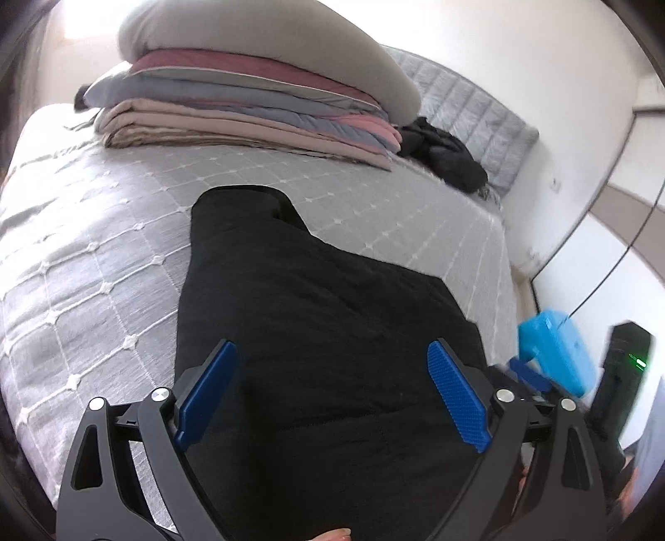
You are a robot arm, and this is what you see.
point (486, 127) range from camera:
1301 mm
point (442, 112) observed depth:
1398 mm
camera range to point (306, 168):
568 mm
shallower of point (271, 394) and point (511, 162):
point (271, 394)
